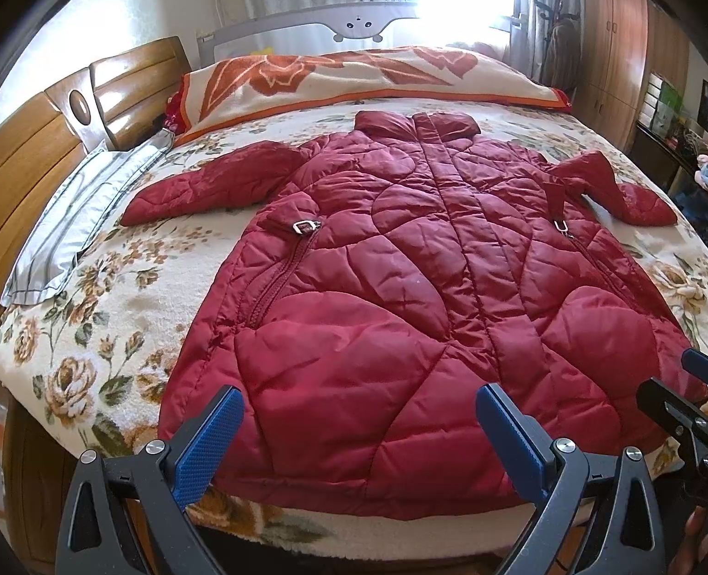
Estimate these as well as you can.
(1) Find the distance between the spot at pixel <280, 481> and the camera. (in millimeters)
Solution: 155 millimeters.
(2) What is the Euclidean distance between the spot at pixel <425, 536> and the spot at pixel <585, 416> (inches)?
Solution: 6.1 inches.
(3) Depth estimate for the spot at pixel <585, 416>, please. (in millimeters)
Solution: 149 millimeters.
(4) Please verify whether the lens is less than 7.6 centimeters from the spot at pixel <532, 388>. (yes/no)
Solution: No.
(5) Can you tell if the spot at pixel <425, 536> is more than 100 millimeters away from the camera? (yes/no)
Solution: Yes.
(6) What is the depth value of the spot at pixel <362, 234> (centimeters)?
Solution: 31.7 centimeters.
